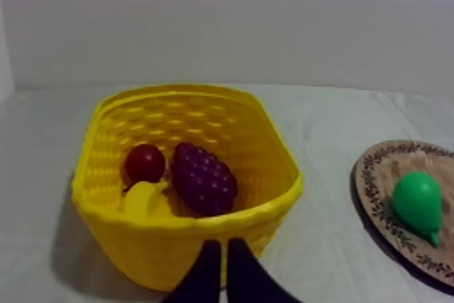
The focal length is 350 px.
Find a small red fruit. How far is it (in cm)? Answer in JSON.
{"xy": [145, 163], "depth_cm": 39.6}
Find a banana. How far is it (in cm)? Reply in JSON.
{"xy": [145, 199], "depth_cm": 37.0}
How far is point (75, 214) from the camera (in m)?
0.38
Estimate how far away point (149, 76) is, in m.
0.69
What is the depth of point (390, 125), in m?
0.57
